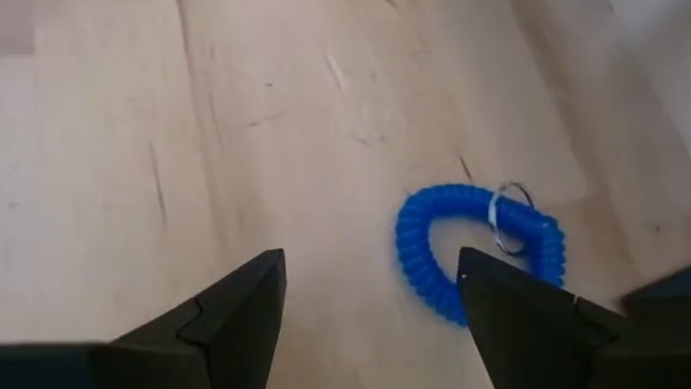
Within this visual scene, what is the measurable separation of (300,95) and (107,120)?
6.1 centimetres

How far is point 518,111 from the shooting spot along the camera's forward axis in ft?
0.489

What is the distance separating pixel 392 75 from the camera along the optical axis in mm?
144

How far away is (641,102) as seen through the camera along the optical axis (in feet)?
0.529

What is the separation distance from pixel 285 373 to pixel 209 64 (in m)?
0.101

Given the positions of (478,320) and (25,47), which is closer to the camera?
(478,320)

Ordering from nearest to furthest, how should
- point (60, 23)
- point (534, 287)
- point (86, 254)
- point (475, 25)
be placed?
point (534, 287), point (86, 254), point (60, 23), point (475, 25)

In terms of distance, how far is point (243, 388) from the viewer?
0.243 feet

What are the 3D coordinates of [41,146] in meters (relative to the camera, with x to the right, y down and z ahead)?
(-0.091, -0.014, 0.116)

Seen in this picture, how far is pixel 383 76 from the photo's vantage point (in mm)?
144

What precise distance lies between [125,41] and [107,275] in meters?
0.078

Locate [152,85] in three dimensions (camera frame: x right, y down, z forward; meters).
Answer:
(-0.063, -0.036, 0.128)

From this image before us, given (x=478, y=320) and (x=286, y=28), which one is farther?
(x=286, y=28)

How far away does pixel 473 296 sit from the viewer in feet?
0.316

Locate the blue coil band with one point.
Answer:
[443,200]

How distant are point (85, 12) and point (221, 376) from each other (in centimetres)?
13.2

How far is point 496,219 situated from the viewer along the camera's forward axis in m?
0.128

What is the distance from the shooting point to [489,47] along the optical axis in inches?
6.15
